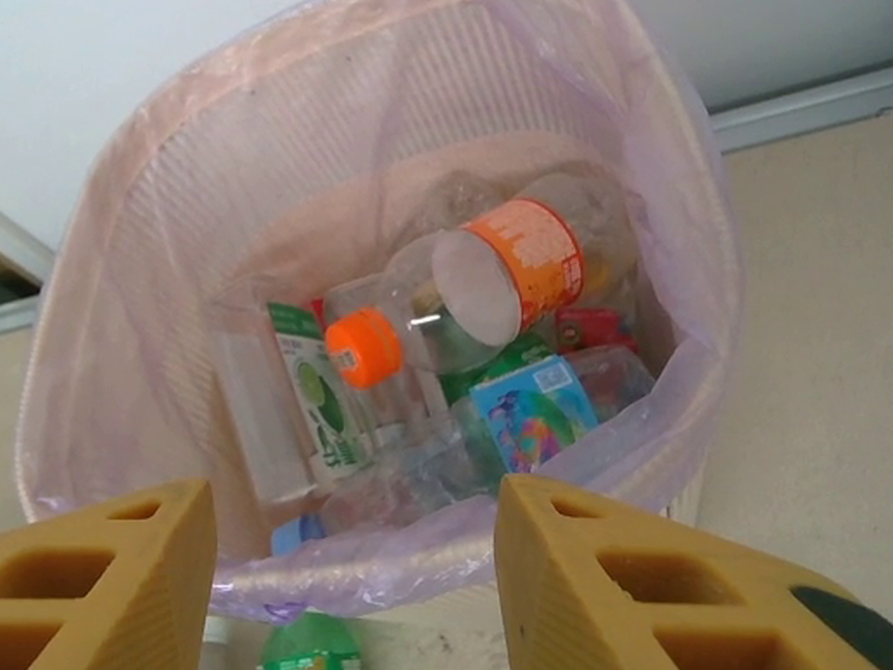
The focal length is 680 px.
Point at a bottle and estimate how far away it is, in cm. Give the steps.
Position in the image: (472, 284)
Edges: (452, 229), (509, 342)
Size in the image = √((509 - 452)² + (342 - 229)²) = 127 px
Physical size ≈ 5.6 cm
Depth = focal length × physical size / size in the image = 680 × 5.6 / 127 = 30.0 cm
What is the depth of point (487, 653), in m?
0.413
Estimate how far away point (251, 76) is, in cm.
33.7
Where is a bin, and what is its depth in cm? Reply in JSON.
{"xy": [500, 63], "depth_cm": 31.9}
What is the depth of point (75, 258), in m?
0.299
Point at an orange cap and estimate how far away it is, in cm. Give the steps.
Position in the image: (361, 342)
Edges: (348, 315), (381, 381)
Size in the image = √((381 - 348)² + (381 - 315)²) = 74 px
Physical size ≈ 3.0 cm
Depth = focal length × physical size / size in the image = 680 × 3.0 / 74 = 27.6 cm
